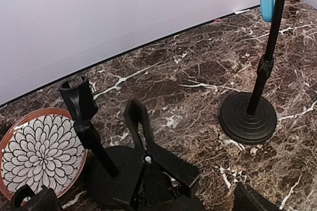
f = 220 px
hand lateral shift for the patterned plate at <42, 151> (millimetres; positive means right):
-195
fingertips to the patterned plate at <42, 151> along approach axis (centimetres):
24
